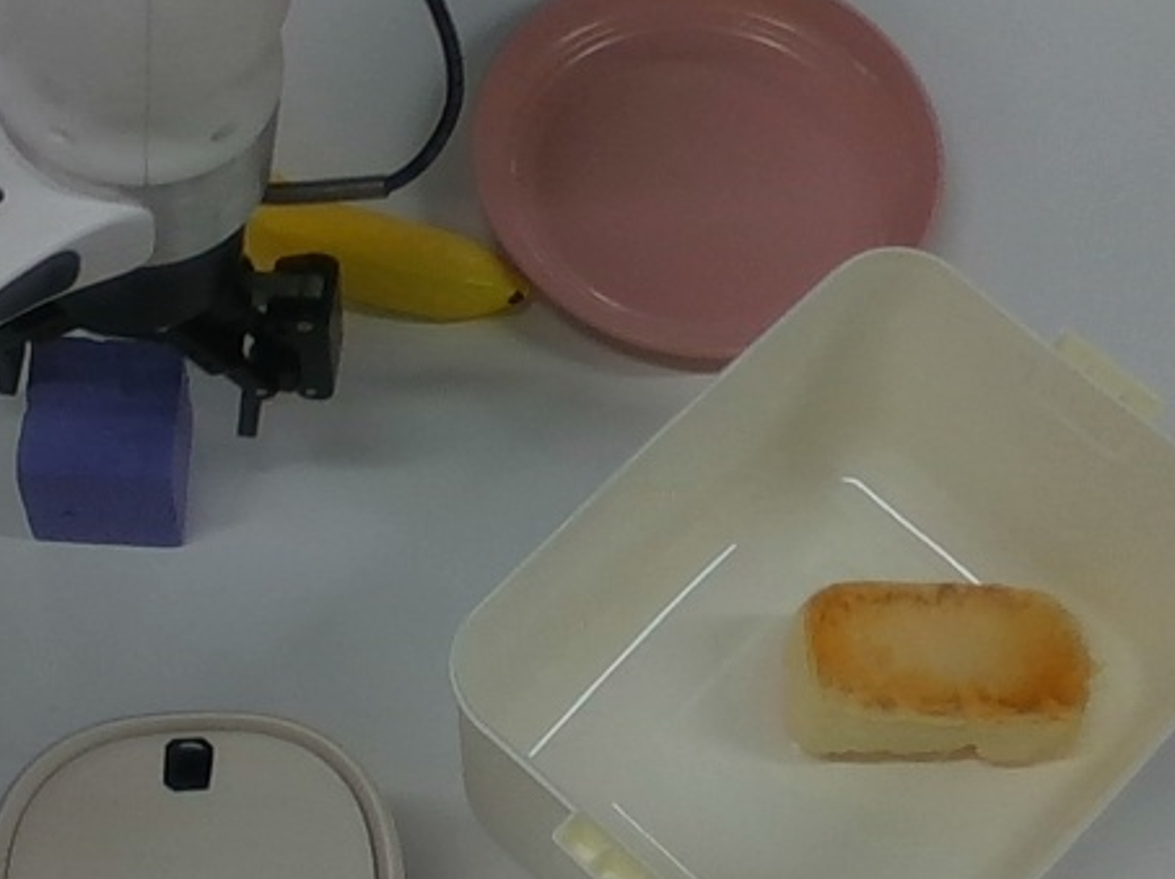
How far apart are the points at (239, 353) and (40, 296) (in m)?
0.142
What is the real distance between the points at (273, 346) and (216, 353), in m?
0.035
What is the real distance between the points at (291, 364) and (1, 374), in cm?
11.7
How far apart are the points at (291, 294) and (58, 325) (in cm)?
8.4
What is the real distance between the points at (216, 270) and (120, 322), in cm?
3.6
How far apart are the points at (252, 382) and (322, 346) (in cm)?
4.2
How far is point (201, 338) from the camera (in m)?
0.808
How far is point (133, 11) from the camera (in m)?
0.592
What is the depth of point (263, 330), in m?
0.843
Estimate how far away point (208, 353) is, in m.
0.812
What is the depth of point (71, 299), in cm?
75.3
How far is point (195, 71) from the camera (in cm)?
62.0
